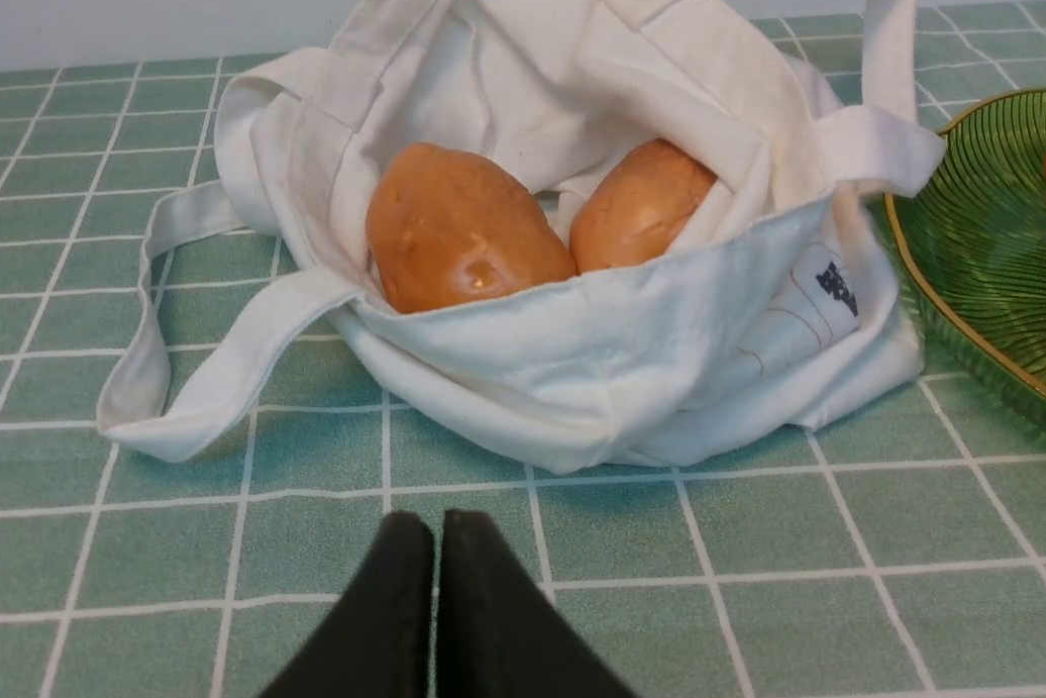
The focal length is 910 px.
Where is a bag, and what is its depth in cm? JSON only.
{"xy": [626, 362], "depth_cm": 26.9}
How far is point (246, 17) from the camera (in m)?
0.52
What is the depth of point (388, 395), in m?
0.33
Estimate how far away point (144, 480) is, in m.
0.30
